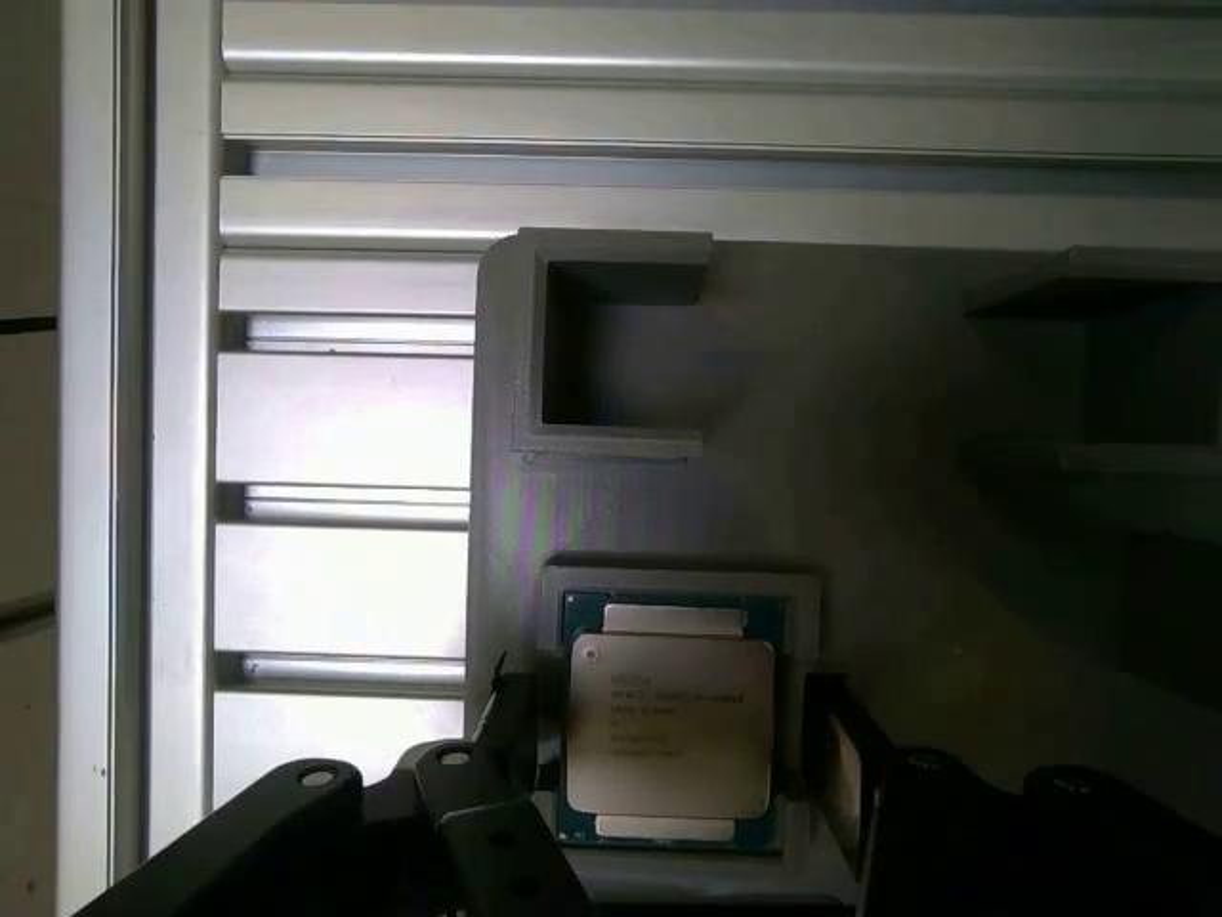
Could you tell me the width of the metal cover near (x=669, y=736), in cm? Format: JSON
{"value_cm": 4.2}
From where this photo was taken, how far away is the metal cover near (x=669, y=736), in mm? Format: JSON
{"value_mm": 153}
